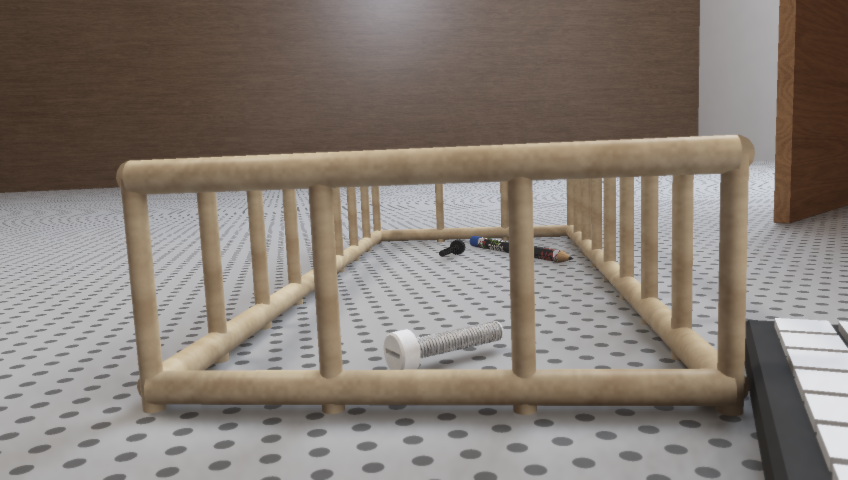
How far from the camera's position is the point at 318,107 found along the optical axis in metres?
3.264

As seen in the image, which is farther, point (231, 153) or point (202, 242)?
point (231, 153)

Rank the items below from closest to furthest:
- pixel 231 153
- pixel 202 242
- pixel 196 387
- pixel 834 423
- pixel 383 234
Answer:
1. pixel 834 423
2. pixel 196 387
3. pixel 202 242
4. pixel 383 234
5. pixel 231 153

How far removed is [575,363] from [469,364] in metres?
0.039

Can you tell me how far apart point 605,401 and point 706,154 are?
7.5 cm

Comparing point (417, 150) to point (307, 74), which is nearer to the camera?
point (417, 150)

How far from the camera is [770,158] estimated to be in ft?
10.460

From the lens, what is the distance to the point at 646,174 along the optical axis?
180 millimetres

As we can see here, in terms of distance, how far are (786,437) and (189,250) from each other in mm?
559

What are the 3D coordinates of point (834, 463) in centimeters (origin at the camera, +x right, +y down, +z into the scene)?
(7.9, 4.3, 12.4)

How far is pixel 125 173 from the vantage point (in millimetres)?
194

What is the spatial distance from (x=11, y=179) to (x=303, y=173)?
340.6 cm

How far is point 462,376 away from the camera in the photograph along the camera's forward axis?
7.61 inches

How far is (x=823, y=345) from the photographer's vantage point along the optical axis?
0.629 feet

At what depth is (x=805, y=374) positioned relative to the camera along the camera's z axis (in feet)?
0.552

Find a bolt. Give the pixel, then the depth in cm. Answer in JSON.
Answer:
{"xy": [413, 348], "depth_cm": 22.9}

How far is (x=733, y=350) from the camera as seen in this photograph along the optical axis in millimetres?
183

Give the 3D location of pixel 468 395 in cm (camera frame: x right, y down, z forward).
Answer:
(1.3, 4.6, 19.1)
